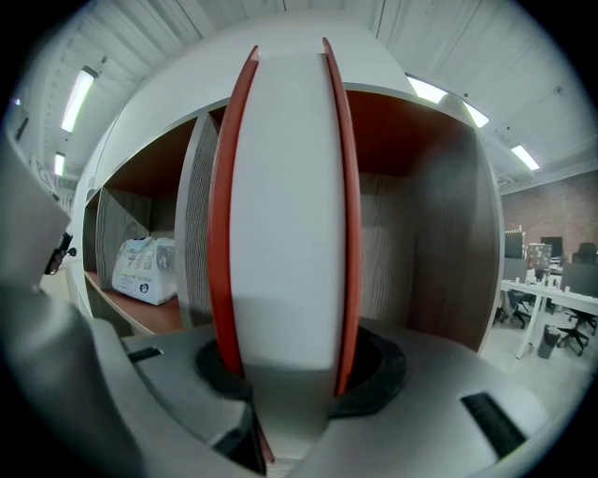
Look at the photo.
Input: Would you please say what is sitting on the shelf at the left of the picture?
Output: It is a white plastic package with printing on it.
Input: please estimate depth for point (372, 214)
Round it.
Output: 0.19 m, roughly.
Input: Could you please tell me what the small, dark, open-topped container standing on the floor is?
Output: It looks like a waste bin.
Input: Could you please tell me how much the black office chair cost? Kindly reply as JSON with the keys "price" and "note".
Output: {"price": null, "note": "The chair's price can't be told from the photo."}
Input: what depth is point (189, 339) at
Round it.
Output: It's roughly 0.06 m from the lens.
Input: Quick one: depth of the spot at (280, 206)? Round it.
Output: Around 0.07 m.
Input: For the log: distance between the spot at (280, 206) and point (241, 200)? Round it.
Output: Approximately 0.02 m.
